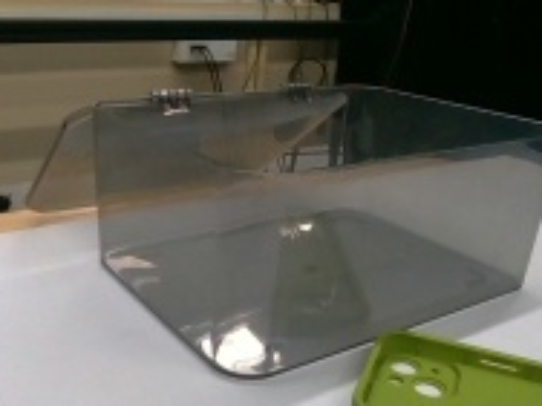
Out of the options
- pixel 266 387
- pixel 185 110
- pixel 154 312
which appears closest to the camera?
pixel 266 387

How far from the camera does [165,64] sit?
1.610 m

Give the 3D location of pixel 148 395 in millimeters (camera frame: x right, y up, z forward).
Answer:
(-53, -84, 262)

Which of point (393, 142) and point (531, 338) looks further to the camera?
point (393, 142)

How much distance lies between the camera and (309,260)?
27.7cm

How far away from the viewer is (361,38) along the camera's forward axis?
63.15 inches

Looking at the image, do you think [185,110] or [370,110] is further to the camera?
[370,110]

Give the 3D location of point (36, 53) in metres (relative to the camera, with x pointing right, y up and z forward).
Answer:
(-0.536, 0.341, 1.405)

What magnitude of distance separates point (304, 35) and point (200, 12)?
26.7 cm

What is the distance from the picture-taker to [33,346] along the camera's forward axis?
290 millimetres

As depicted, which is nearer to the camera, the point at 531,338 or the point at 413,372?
the point at 413,372

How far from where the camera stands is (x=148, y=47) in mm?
1566

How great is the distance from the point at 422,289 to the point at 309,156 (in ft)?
0.596

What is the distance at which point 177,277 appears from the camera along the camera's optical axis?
0.971 feet

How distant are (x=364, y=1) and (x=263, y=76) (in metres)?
0.344

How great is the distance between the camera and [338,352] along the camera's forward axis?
12.19 inches

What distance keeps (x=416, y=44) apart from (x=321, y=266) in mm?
1430

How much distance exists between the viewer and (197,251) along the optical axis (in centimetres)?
27.5

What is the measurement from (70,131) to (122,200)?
7.5 cm

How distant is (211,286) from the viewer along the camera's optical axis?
0.268m

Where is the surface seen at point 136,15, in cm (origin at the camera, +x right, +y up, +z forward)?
(-30.0, 41.3, 139.6)

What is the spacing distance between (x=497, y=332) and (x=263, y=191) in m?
0.172

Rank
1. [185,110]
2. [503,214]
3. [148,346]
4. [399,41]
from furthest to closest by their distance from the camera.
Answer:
1. [399,41]
2. [185,110]
3. [503,214]
4. [148,346]
